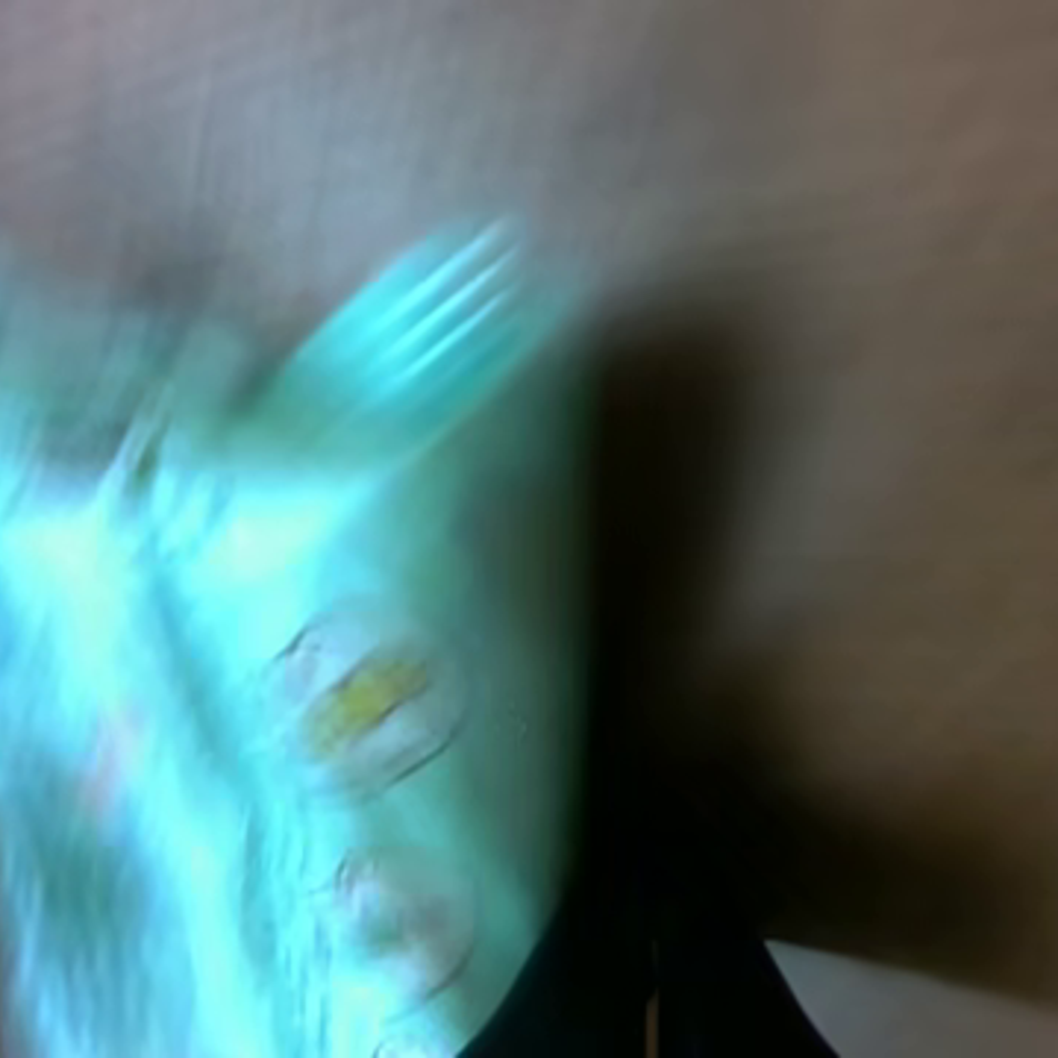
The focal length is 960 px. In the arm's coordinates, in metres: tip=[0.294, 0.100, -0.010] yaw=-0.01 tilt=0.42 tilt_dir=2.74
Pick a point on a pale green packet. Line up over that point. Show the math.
Pale green packet: at (221, 556)
Spot straight below the gripper: (664, 855)
Gap right in the image ≈ -0.047 m
Gap up in the image ≈ 0.029 m
Image right, in the arm's axes = (cos(yaw), sin(yaw)) = (cos(-0.01), sin(-0.01)) = (1.000, -0.010)
Image up, in the arm's axes = (-sin(yaw), cos(yaw)) = (0.010, 1.000)
Move = gap right × image right + gap up × image up = -0.047 × (1.000, -0.010) + 0.029 × (0.010, 1.000) = (-0.047, 0.029) m
Goal = tip + move = (0.294, 0.100) + (-0.047, 0.029) = (0.247, 0.129) m
Length of the move = √((-0.047)² + 0.029²) = 0.055 m
Lined up before the move (within 0.02 m)? 0.055 ≥ 0.02, so no
